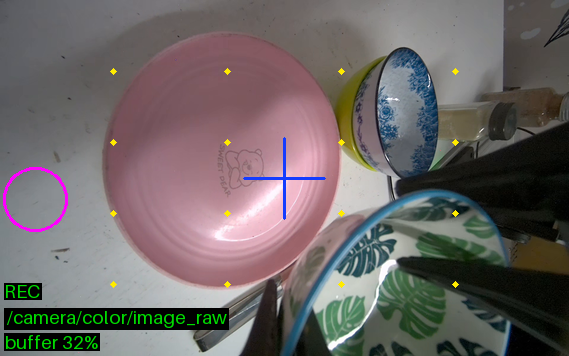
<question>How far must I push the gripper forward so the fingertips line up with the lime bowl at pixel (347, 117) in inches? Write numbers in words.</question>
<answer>five inches</answer>
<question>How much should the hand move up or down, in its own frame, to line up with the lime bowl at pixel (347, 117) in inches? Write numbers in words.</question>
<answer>two inches up</answer>
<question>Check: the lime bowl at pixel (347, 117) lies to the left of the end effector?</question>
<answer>nope</answer>
